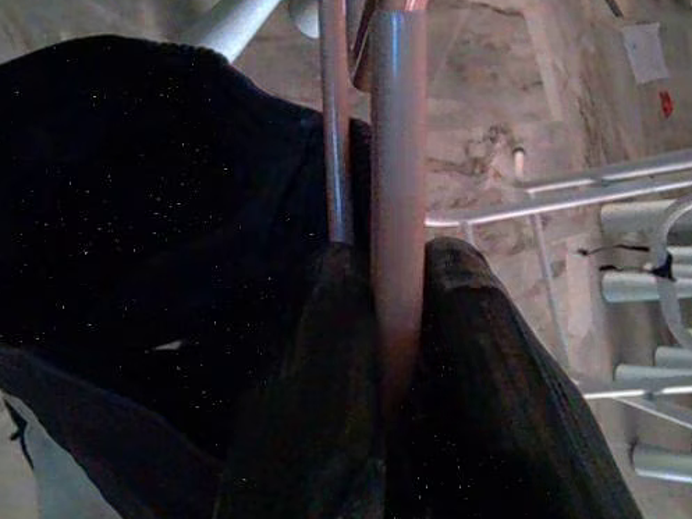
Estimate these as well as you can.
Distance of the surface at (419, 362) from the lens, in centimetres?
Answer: 7.1 cm
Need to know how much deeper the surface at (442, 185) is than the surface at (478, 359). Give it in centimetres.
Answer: 110.4 cm
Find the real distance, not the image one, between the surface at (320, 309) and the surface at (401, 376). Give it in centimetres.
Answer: 1.3 cm
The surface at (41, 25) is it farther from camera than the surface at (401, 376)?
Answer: yes
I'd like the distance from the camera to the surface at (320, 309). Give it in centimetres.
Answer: 6.7 cm
